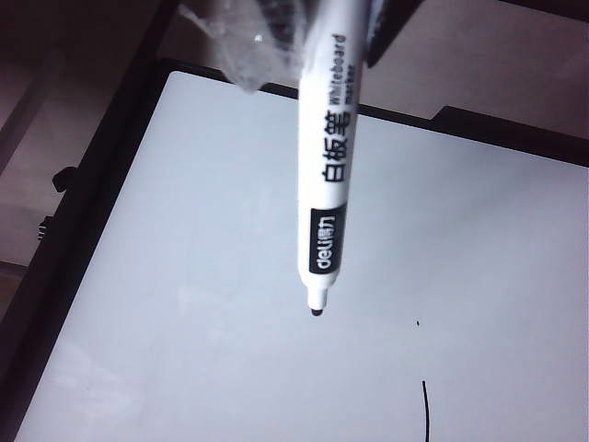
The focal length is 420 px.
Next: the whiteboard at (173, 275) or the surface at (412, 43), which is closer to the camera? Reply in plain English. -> In this photo, of the whiteboard at (173, 275) and the surface at (412, 43), the one closer to the camera is the whiteboard at (173, 275).
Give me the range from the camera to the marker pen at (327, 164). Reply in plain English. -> The marker pen at (327, 164) lies at roughly 4.0 inches from the camera.
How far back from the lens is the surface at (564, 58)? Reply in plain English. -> From where the picture was taken, the surface at (564, 58) is about 45.9 inches away.
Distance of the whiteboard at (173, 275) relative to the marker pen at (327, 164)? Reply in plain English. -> The real-world distance between the marker pen at (327, 164) and the whiteboard at (173, 275) is approximately 11.1 inches.
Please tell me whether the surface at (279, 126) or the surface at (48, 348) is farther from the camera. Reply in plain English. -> For the surface at (279, 126) versus the surface at (48, 348), the deeper object is the surface at (279, 126).
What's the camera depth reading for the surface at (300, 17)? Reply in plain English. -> The distance between the lens and the surface at (300, 17) is 3.2 inches.
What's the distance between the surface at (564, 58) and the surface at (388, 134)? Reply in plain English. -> In the real scene, the surface at (564, 58) and the surface at (388, 134) are separated by 39.8 inches, point to point.
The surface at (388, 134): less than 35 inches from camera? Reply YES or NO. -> YES
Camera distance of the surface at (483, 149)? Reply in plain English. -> Along the camera's viewing axis, the surface at (483, 149) is 19.6 inches out.
